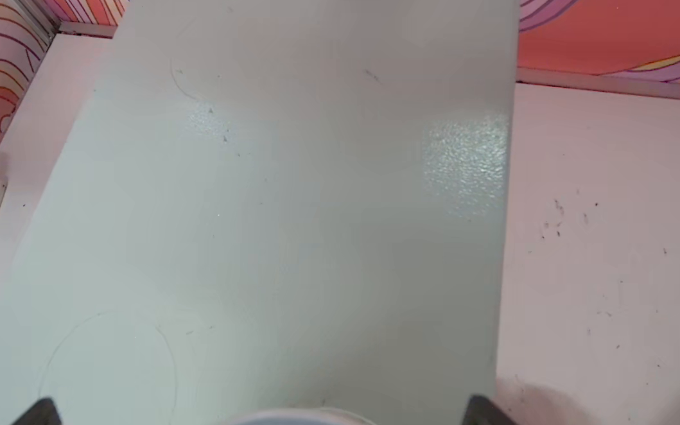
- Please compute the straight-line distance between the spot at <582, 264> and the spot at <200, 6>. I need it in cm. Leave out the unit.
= 48.0
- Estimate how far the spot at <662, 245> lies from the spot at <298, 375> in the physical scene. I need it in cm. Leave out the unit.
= 51.2
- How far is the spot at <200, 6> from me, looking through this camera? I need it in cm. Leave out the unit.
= 22.7
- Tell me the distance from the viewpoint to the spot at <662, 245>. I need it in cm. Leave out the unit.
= 54.1
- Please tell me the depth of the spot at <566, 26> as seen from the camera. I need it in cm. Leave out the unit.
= 57.3
